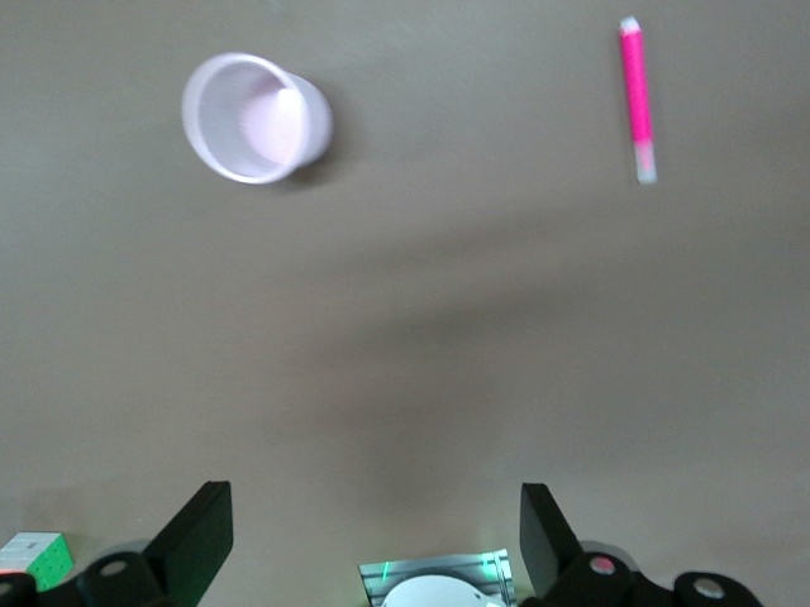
(1) teleop check: sideways distance from claw to the pink marker? Measure in centimeters.
Solution: It comes to 18.9 centimetres right.
(2) How far ahead of your fingertips is the pink marker, counting only the way the gripper faces? Measure in centimeters.
Solution: 25.2 centimetres from the fingertips.
